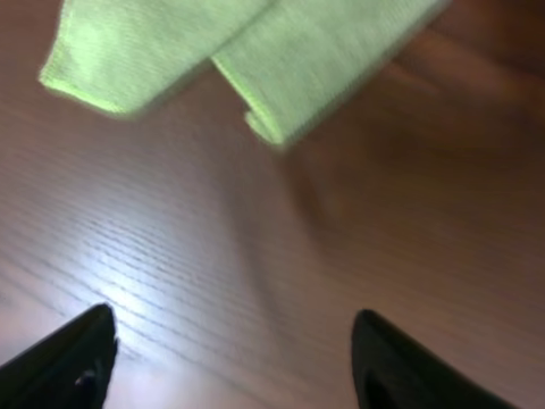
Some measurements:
Relative to the gripper's current aim, how far over and up or down is the cloth at <133, 44>, in millimetres? Use a full sentence.
Answer:
Relative to where the gripper currently aims, the cloth at <133, 44> lies 49mm left and 67mm up.
Would moving the gripper 70mm in its pointing direction leave it still before the cloth at <133, 44>?
Answer:
Yes
